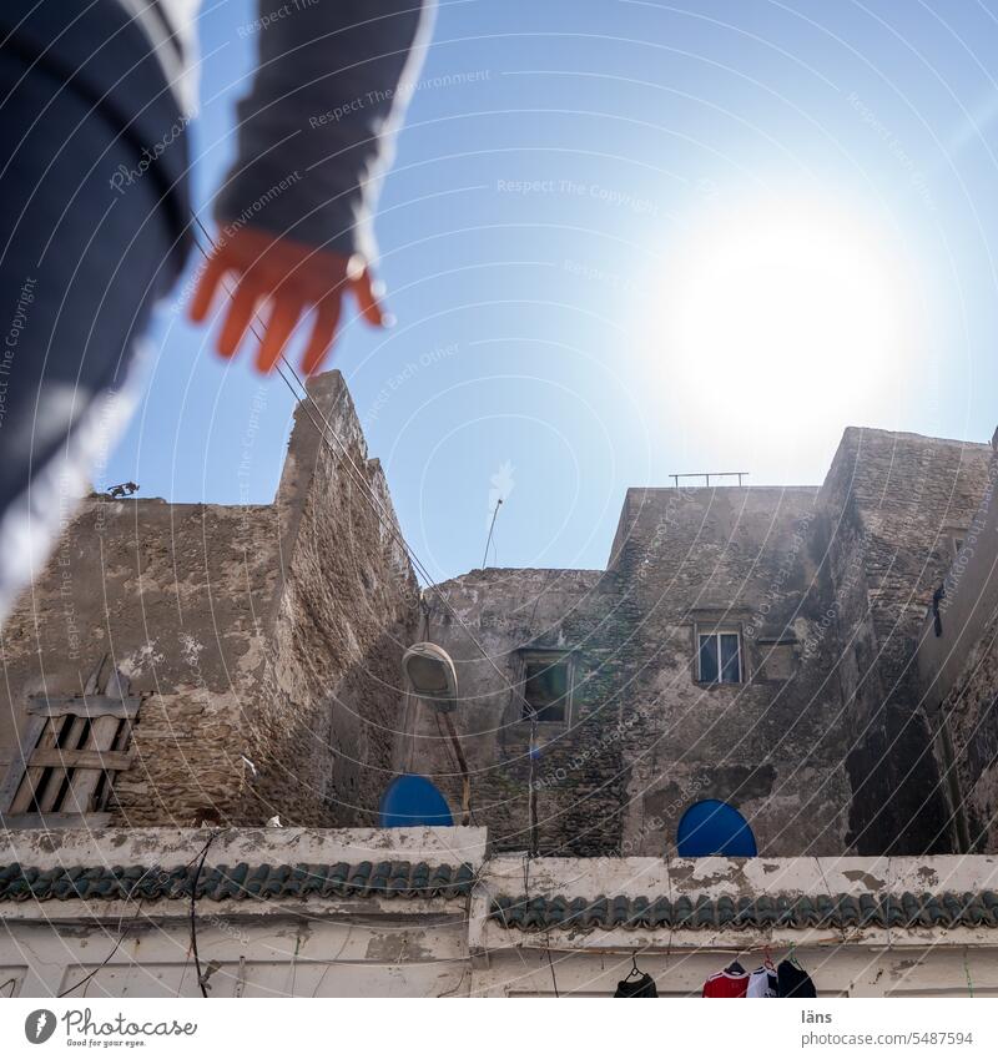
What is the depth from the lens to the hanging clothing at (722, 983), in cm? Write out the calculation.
Edge pixels: (703, 984), (748, 984)
Real size across the view ~ 33.4 cm
Size in the image = 748 - 703 = 45 px
Focal length ~ 1030 px
Depth = focal length * real size / size in the image = 1030 * 33.4 / 45 = 764.5 cm
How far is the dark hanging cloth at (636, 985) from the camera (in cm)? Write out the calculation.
Edge pixels: (613, 994), (658, 994)
Real size across the view ~ 33.2 cm
Size in the image = 658 - 613 = 45 px
Depth = focal length * real size / size in the image = 1030 * 33.2 / 45 = 759.9 cm
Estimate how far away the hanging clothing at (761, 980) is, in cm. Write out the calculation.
Edge pixels: (748, 983), (777, 983)
Real size across the view ~ 20.9 cm
Size in the image = 777 - 748 = 29 px
Depth = focal length * real size / size in the image = 1030 * 20.9 / 29 = 742.3 cm
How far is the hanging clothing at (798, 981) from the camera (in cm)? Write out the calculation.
Edge pixels: (775, 990), (816, 990)
Real size across the view ~ 29.6 cm
Size in the image = 816 - 775 = 41 px
Depth = focal length * real size / size in the image = 1030 * 29.6 / 41 = 743.6 cm
